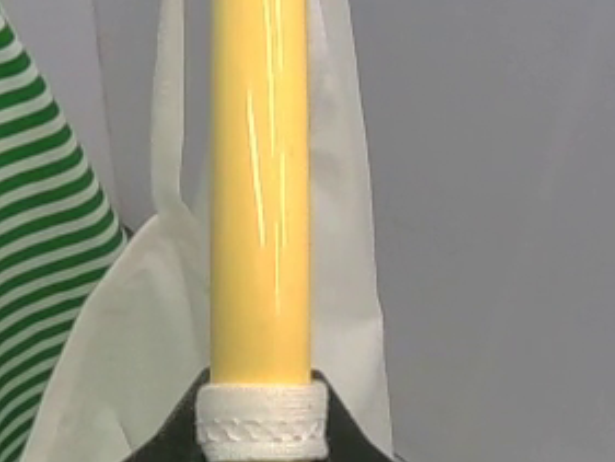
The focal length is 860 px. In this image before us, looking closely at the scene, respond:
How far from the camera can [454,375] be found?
55.7 cm

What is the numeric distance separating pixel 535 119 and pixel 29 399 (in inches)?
10.82

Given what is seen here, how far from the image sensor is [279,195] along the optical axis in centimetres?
10.0

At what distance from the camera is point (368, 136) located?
1.708 feet

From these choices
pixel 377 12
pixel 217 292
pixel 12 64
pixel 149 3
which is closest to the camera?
pixel 217 292

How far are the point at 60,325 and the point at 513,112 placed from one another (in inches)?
9.91

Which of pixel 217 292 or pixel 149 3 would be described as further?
pixel 149 3

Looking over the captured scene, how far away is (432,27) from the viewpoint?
0.458 metres

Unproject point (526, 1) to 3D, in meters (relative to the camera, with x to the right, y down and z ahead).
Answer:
(0.103, -0.108, 0.415)

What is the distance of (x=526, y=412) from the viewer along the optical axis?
0.524 meters

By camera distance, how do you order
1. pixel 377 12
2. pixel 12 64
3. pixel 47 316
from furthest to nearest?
pixel 377 12
pixel 47 316
pixel 12 64

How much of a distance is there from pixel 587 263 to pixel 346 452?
1.231 feet

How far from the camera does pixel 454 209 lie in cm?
49.9

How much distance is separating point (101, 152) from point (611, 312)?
0.458 metres

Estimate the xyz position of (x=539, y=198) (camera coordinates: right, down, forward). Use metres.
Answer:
(0.121, -0.017, 0.455)

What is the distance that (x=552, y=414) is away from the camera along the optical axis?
50.9 cm

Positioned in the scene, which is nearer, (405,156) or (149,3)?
(405,156)

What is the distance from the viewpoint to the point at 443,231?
512 mm

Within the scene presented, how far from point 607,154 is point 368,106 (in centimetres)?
14.7

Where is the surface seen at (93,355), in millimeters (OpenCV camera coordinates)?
(-58, 34, 228)

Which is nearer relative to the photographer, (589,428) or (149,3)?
(589,428)

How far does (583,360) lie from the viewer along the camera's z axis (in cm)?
47.7

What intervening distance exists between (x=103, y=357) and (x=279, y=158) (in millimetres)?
143
